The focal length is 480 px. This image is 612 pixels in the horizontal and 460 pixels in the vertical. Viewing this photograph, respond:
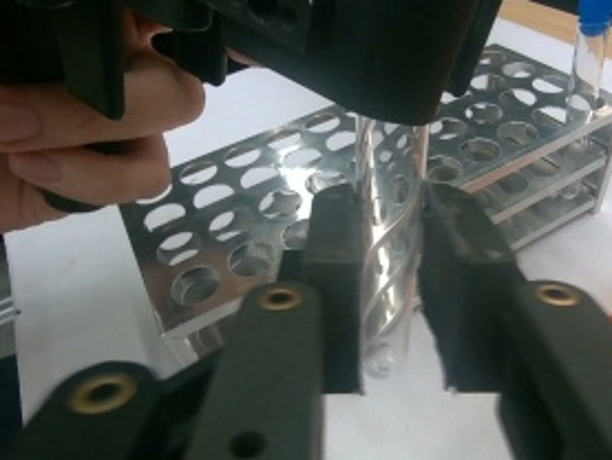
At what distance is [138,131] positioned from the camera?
0.160 m

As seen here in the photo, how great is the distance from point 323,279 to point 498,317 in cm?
2.9

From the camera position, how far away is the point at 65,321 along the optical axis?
28.8cm

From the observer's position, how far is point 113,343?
0.884 ft

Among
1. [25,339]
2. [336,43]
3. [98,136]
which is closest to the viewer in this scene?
[336,43]

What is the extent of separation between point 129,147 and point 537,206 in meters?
0.209

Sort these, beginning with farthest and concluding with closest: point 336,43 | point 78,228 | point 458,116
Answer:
point 78,228, point 458,116, point 336,43

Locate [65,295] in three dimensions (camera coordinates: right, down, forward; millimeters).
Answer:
(-143, 39, 304)

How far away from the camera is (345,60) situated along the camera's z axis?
0.073 metres

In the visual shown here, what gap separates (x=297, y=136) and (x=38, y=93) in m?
0.130

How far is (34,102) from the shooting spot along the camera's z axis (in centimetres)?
14.3

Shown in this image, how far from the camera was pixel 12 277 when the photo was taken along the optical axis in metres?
0.326

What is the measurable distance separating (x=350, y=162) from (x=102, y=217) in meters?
0.206

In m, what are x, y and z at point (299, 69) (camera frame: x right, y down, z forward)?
(-0.001, -0.027, 0.080)

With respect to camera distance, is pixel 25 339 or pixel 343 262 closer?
pixel 343 262

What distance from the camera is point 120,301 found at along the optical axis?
0.291m

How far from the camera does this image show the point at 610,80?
0.373 meters

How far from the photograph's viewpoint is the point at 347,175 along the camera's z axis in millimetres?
221

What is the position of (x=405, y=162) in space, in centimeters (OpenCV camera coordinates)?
(1.7, -1.1, 7.8)

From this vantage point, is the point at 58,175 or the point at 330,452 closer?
the point at 58,175

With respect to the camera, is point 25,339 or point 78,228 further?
point 78,228

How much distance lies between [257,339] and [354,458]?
0.162 metres

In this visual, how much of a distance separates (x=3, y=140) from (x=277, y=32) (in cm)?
10.5
